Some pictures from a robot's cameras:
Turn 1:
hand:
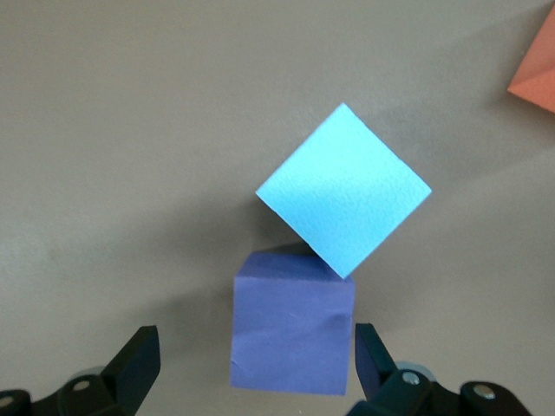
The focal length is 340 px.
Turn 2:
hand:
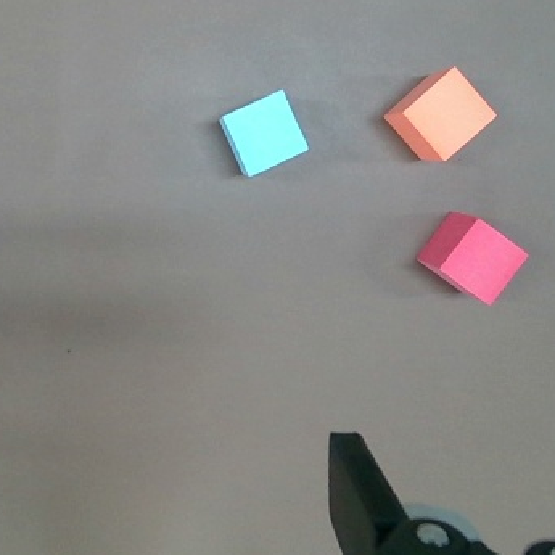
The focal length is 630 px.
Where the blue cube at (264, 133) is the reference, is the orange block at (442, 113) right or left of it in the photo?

Right

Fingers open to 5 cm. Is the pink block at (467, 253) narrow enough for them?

No

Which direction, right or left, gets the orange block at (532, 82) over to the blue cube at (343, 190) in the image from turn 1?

Left

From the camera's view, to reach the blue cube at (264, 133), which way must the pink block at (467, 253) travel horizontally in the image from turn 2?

Left

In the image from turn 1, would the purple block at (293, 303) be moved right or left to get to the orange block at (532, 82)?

Right

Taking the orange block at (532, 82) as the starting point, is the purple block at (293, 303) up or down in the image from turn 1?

Down

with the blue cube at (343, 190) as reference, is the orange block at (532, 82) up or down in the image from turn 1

Up

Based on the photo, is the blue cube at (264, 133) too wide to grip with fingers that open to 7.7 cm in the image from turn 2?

No

